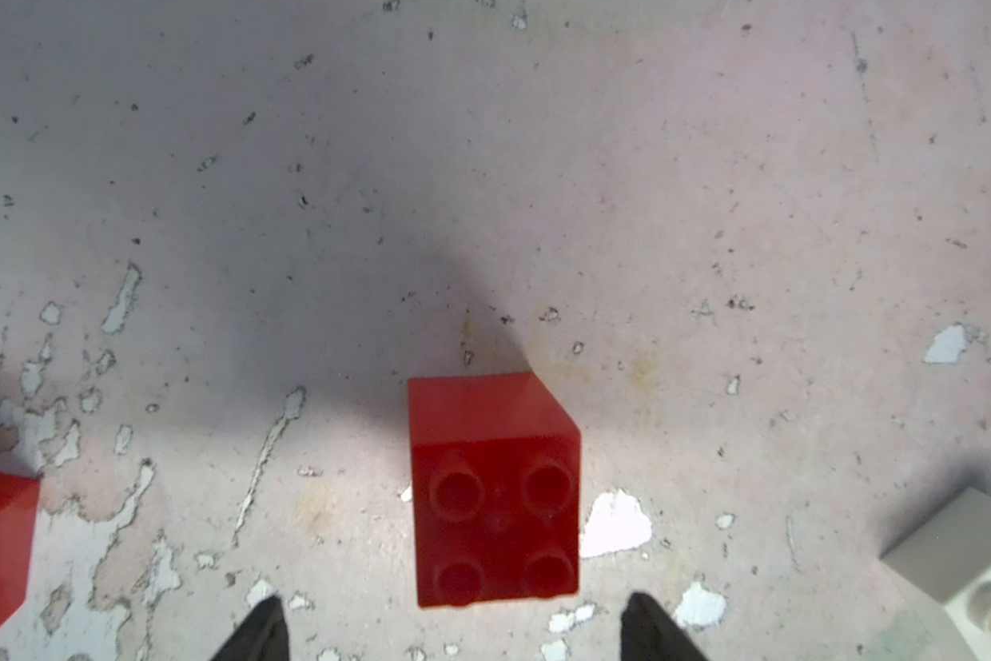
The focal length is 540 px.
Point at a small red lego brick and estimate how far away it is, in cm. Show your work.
Pixel: (490, 429)
Edge pixels: (413, 492), (578, 485)
Span in pixels = sqrt((578 - 413)^2 + (492 - 485)^2) = 165 px
Real span ≈ 2.9 cm
Distance = focal length * real span / span in pixels = 540 * 2.9 / 165 = 9.5 cm
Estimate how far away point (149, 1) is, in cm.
11.4
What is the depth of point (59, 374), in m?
0.124
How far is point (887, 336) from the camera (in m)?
0.139
